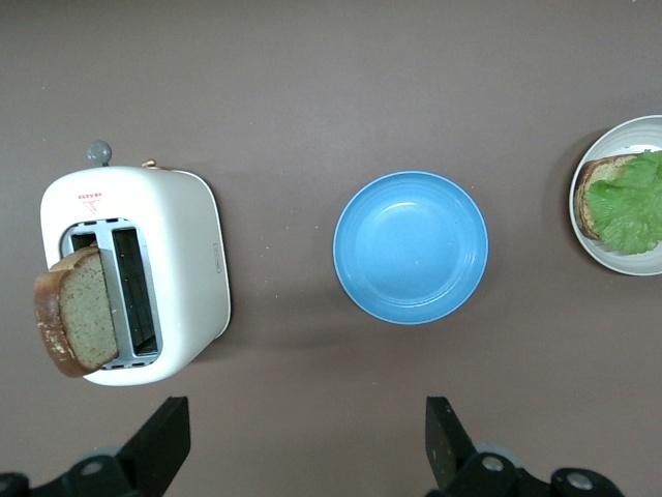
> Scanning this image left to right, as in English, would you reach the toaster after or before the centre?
Before
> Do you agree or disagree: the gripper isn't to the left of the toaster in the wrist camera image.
Agree
